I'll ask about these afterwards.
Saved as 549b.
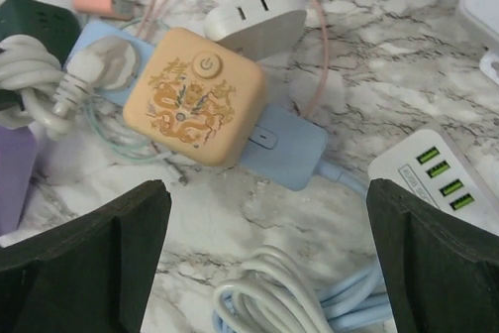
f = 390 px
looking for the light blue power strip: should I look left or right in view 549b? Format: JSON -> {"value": "left"}
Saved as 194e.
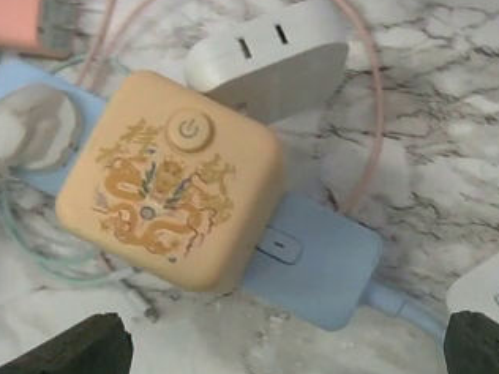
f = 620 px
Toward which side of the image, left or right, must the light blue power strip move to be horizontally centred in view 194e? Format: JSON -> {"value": "right"}
